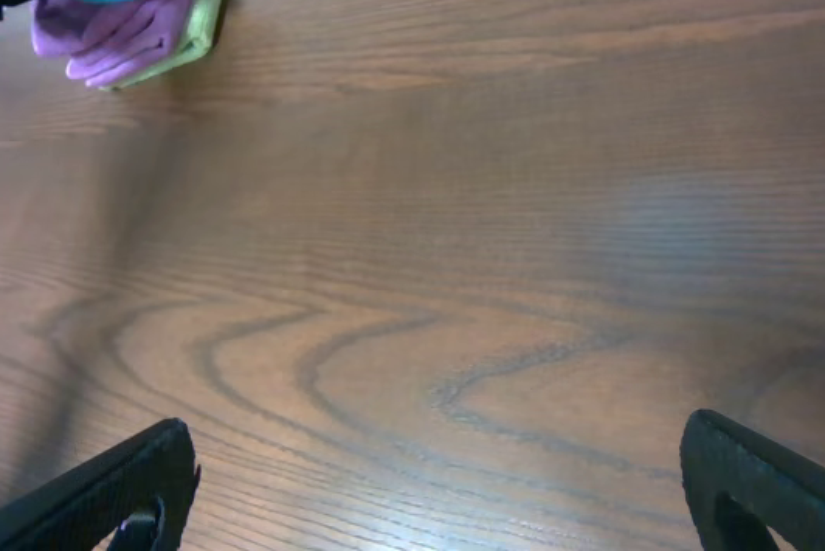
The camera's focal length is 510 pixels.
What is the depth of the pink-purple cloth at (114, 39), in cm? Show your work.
Physical span ≈ 14.2 cm
Edge pixels: (33, 39), (179, 39)
Span in the image = 179 − 33 = 146 px
Distance = focal length × physical span / span in the image = 510 × 14.2 / 146 = 49.6 cm
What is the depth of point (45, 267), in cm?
48.6
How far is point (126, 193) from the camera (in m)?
0.48
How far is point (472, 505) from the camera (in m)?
0.25
